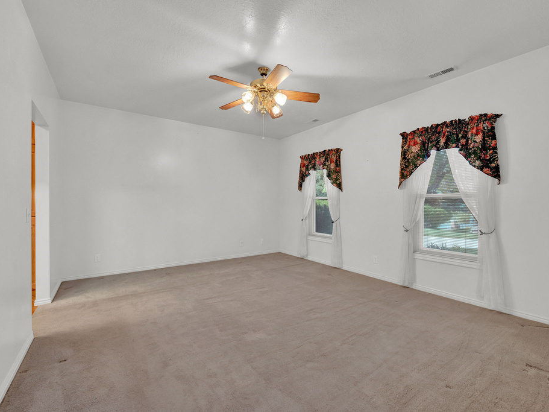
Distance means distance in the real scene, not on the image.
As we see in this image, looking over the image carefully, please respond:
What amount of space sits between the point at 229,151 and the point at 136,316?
3.82 m

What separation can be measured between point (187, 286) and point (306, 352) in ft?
7.56

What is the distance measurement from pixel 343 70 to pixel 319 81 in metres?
0.37

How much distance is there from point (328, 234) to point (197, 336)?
3574 mm

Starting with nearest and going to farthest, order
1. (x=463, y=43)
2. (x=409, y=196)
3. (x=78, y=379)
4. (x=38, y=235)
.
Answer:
(x=78, y=379) < (x=463, y=43) < (x=38, y=235) < (x=409, y=196)

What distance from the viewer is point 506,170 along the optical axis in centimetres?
299

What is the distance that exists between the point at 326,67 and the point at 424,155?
72.6 inches

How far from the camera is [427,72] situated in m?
3.23

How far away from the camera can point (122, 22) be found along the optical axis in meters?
2.35

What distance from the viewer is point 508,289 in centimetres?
295

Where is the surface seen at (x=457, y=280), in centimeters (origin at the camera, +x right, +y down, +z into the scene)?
(233, 95, 337)

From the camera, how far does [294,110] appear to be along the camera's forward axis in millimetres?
4463

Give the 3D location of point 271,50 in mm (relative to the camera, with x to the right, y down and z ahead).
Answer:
(-33, -1620, 2754)

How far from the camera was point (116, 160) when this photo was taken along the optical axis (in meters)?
4.52

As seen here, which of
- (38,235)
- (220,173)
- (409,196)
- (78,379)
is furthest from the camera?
(220,173)

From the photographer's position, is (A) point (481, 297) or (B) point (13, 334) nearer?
(B) point (13, 334)

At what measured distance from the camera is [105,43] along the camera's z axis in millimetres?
2647

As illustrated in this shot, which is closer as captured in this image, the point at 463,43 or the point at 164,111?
the point at 463,43

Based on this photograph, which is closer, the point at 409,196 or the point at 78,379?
the point at 78,379

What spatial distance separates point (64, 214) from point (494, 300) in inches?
234

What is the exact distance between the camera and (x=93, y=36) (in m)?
2.54

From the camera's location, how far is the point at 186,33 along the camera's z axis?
8.19 ft

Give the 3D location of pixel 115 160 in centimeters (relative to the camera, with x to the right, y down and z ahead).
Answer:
(-274, -79, 452)
